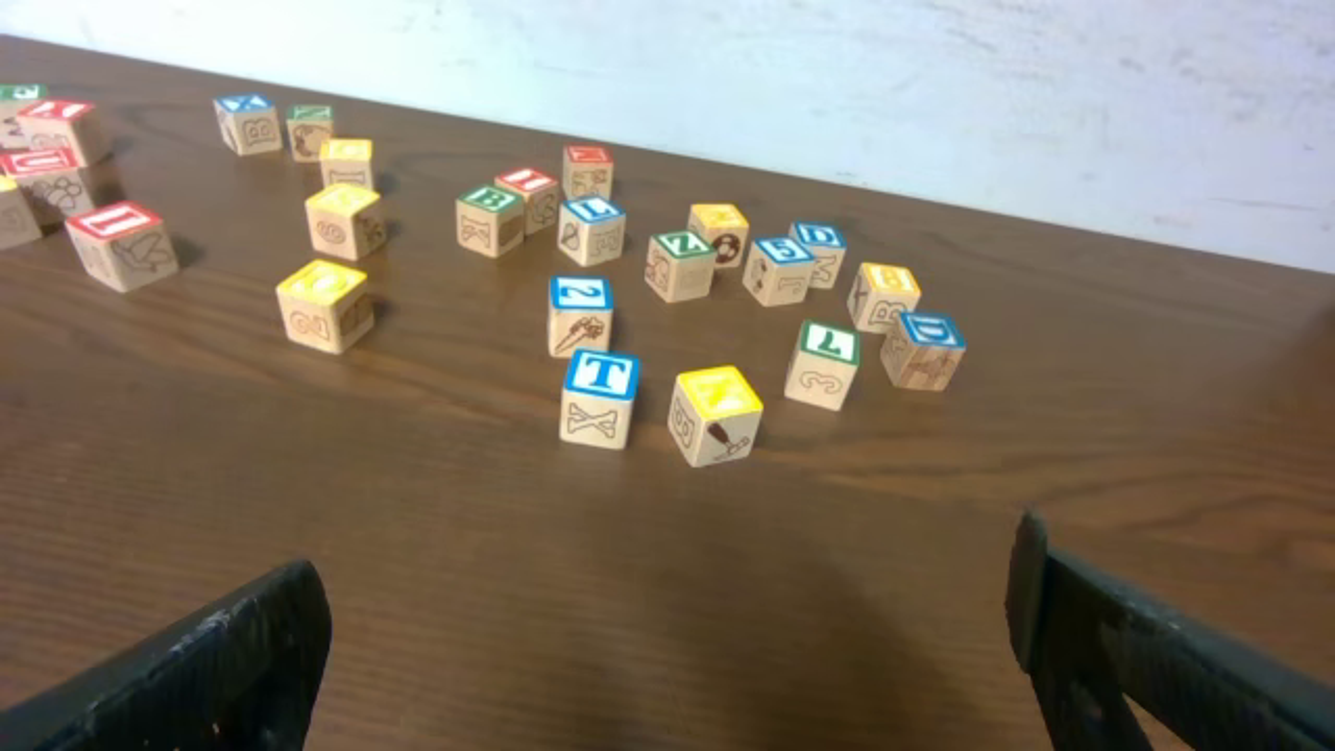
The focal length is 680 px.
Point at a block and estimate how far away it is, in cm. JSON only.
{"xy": [599, 376], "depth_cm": 28.7}
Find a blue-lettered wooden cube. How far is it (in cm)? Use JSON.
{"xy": [580, 293], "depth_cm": 33.2}
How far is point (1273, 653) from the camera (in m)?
0.261
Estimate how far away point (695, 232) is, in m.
0.424
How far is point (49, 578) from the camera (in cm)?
22.0
